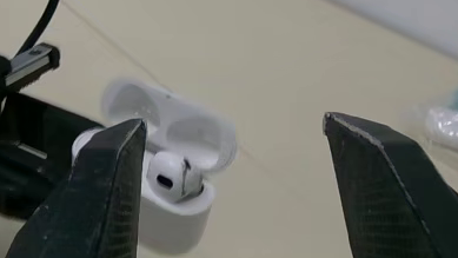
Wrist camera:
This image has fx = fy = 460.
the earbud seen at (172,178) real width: 0.7 inches
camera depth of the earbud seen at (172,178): 5.4 inches
